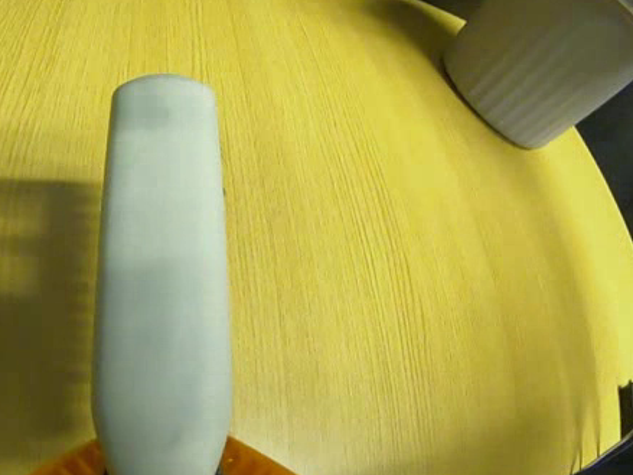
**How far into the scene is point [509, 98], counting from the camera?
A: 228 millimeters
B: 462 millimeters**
B

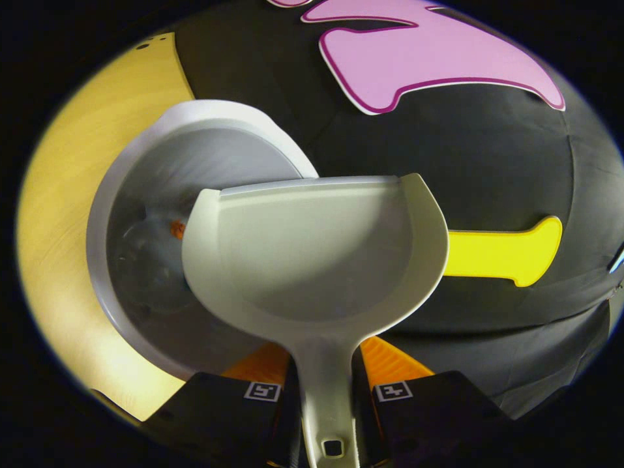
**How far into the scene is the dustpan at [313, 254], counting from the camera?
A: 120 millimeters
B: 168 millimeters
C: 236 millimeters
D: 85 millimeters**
B

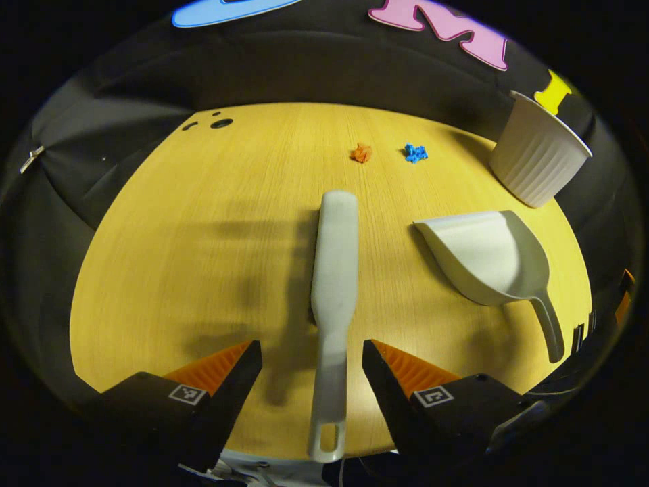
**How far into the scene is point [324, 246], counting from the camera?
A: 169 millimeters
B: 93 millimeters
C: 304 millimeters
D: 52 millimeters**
A

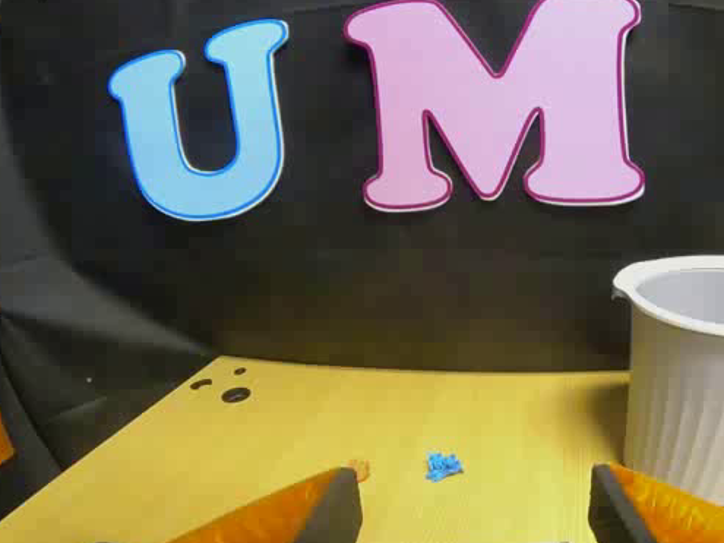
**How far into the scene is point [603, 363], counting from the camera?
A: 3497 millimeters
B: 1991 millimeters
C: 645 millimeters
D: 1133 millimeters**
C

